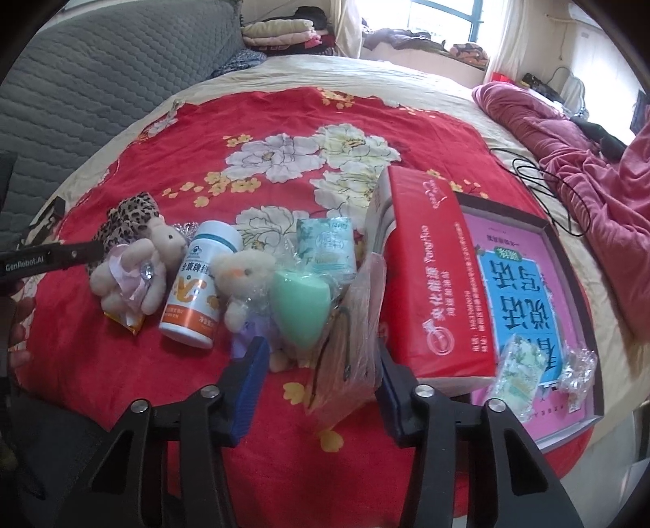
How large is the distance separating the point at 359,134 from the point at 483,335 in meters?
0.417

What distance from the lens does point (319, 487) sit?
12.8cm

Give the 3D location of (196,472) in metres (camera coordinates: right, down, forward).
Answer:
(-0.030, 0.047, 0.042)

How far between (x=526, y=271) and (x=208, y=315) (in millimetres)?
361

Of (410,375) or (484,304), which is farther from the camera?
(484,304)

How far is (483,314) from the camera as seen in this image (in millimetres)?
128

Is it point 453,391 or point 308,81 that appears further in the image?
point 308,81

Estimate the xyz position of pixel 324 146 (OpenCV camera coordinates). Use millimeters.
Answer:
(8, -217, 374)

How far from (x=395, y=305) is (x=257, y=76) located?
1069mm

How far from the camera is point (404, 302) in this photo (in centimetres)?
13.0

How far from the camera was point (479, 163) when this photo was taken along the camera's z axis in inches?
15.60

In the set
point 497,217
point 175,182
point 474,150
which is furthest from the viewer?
point 474,150

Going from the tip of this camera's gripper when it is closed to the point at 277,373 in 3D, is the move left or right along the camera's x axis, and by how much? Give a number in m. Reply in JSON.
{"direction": "left", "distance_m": 0.033}

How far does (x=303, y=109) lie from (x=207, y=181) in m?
0.301

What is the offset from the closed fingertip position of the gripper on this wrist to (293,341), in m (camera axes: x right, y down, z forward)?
(-0.018, 0.006, 0.033)

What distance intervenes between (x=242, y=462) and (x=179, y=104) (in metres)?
0.781

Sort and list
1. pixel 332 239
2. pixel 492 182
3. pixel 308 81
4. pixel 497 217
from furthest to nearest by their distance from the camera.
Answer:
pixel 308 81, pixel 492 182, pixel 497 217, pixel 332 239

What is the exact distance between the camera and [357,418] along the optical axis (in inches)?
6.30

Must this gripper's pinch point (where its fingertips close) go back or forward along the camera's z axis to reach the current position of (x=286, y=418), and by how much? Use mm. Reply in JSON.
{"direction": "forward", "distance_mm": 27}

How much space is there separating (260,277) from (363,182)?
0.214 meters

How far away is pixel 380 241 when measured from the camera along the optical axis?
172 millimetres

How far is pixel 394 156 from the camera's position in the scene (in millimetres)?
367

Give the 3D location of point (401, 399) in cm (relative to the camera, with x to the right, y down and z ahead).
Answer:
(2.7, 4.0, 7.4)

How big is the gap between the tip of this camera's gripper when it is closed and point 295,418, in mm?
70

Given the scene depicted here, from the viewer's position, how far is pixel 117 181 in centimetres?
33.4

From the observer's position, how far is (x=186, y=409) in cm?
6.3

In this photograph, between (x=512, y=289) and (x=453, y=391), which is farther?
(x=512, y=289)
